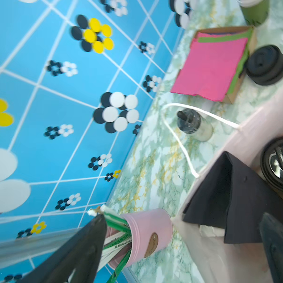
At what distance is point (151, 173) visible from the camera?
58.8 centimetres

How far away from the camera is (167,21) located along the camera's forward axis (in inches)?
23.90

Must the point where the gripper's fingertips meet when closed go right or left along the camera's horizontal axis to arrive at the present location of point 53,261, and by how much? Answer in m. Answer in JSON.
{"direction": "left", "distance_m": 0.055}

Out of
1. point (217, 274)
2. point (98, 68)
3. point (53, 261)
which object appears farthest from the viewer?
point (98, 68)

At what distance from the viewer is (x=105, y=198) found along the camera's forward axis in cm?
75.5

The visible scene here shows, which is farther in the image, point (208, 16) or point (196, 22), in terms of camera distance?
point (196, 22)

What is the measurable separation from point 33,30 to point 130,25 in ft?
0.88

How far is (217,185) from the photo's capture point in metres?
0.20

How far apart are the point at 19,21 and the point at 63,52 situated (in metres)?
0.09

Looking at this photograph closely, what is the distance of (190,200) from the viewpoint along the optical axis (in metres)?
0.20

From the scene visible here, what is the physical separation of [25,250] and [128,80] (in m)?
0.60

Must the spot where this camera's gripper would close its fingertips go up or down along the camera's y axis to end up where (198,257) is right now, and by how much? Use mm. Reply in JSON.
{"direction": "down", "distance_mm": 79}

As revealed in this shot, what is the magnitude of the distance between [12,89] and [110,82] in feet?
0.80

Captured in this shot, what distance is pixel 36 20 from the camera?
43.7 centimetres

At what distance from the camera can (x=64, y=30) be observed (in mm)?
470

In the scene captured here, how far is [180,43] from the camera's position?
0.63 m

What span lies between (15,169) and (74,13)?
42.6cm

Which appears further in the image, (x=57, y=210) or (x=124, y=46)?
(x=57, y=210)

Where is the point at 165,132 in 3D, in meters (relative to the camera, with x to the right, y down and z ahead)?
(0.093, -0.033, 0.584)

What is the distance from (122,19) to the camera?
20.81 inches

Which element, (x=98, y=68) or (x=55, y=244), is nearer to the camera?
(x=98, y=68)

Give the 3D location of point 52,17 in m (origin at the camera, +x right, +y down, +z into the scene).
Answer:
(-0.214, -0.293, 0.449)

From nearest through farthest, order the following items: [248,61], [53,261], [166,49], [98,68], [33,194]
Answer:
[53,261]
[248,61]
[98,68]
[33,194]
[166,49]

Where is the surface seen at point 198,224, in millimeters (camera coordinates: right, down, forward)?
(83, 111, 220)

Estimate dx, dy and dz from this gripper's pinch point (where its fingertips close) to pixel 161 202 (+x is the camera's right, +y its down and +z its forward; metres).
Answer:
(0.046, 0.140, 0.438)

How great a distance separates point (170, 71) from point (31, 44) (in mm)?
425

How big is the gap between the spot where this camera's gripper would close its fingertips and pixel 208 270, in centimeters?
13.0
